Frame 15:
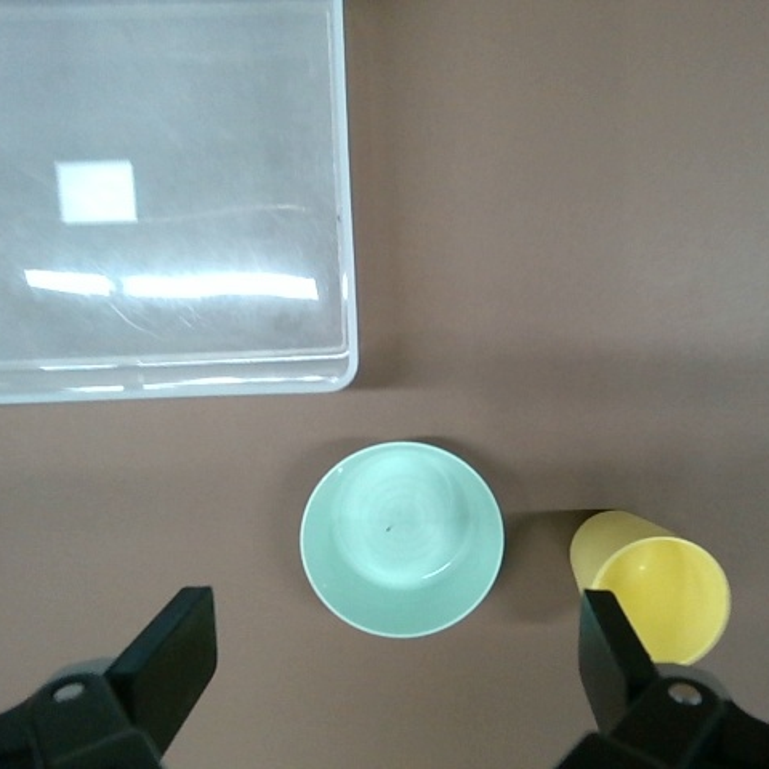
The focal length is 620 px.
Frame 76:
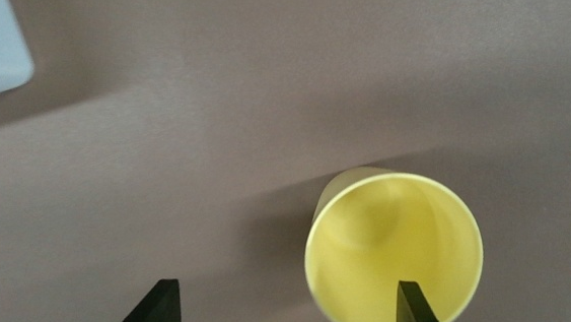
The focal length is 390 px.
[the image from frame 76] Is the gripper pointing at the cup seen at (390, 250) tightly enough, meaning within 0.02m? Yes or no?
No
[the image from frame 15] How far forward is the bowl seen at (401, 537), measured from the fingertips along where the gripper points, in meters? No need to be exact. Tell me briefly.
0.24m in the pointing direction.
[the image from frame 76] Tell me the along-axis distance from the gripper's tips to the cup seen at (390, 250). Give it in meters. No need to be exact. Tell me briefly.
0.07m more.
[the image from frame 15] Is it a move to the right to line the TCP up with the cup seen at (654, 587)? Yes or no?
Yes
